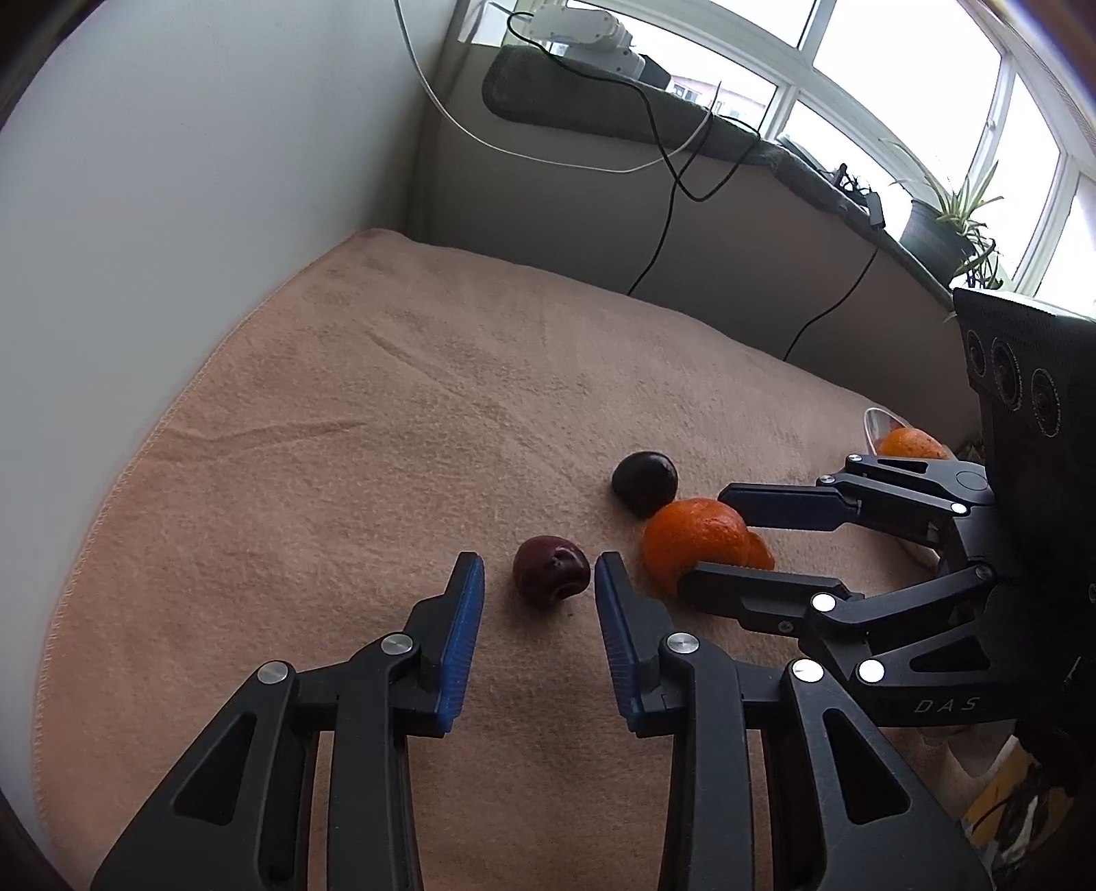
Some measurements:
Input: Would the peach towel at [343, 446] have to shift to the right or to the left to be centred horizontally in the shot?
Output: Right.
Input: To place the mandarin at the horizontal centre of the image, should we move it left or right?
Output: Left.
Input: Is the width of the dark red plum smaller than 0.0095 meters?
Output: No.
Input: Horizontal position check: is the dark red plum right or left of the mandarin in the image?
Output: Left.
